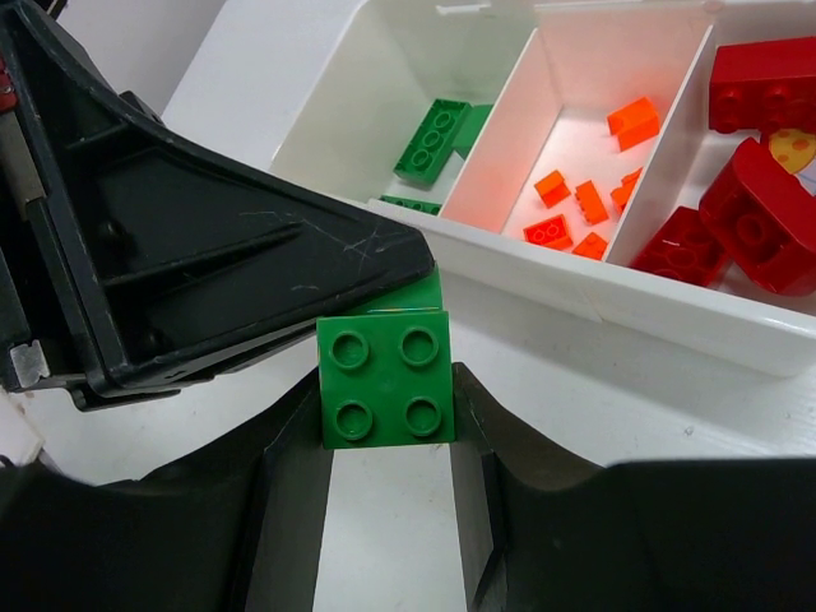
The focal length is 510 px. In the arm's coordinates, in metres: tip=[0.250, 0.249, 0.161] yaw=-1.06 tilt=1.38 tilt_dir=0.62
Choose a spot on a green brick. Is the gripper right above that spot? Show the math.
Green brick: at (386, 379)
Spot straight below the gripper: (392, 374)
Offset right in the image: about 0.011 m
Offset up in the image: about -0.009 m
Image right, in the arm's axes = (cos(yaw), sin(yaw)) = (cos(-1.06), sin(-1.06)) = (0.489, -0.872)
Image up, in the arm's axes = (-sin(yaw), cos(yaw)) = (0.872, 0.489)
Move = offset right * image right + offset up * image up = 0.011 * (0.489, -0.872) + (-0.009) * (0.872, 0.489) = (-0.002, -0.014) m
Goal = tip + move = (0.250, 0.249) + (-0.002, -0.014) = (0.248, 0.235) m
Length of the move = sqrt((-0.002)^2 + (-0.014)^2) = 0.014 m
Lined up (within 0.02 m)? 0.014 < 0.02, so yes
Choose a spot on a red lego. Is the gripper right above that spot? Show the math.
Red lego: at (684, 254)
Spot straight below the gripper: (392, 374)
Offset right in the image: about 0.088 m
Offset up in the image: about 0.075 m
Image right, in the arm's axes = (cos(yaw), sin(yaw)) = (cos(-1.06), sin(-1.06)) = (0.489, -0.872)
Image up, in the arm's axes = (-sin(yaw), cos(yaw)) = (0.872, 0.489)
Move = offset right * image right + offset up * image up = 0.088 * (0.489, -0.872) + 0.075 * (0.872, 0.489) = (0.108, -0.040) m
Goal = tip + move = (0.250, 0.249) + (0.108, -0.040) = (0.358, 0.209) m
Length of the move = sqrt(0.108^2 + (-0.040)^2) = 0.115 m
Lined up (within 0.02 m)? 0.115 >= 0.02, so no
